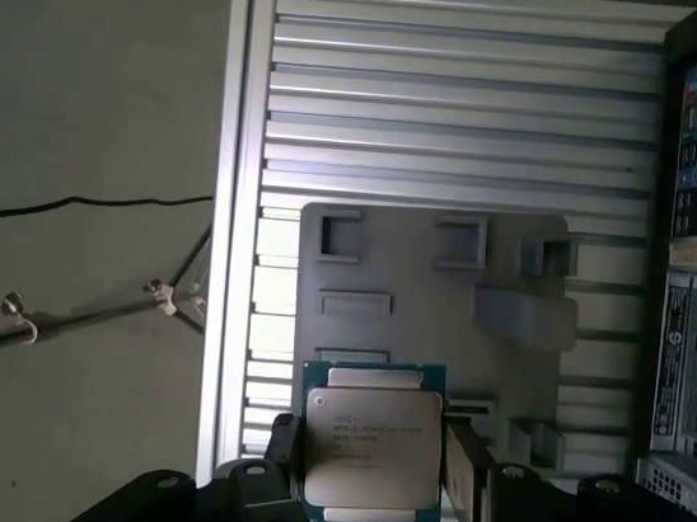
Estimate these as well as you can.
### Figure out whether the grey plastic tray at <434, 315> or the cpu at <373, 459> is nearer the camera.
cpu

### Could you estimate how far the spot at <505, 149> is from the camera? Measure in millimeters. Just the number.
418

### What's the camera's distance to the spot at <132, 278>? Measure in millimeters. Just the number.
1220

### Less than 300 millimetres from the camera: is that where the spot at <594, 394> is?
No.

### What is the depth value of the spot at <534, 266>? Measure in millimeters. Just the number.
379

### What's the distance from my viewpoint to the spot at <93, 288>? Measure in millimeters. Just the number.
1219

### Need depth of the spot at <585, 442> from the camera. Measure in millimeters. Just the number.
417

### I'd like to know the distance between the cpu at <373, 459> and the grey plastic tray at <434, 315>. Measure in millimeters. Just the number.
262

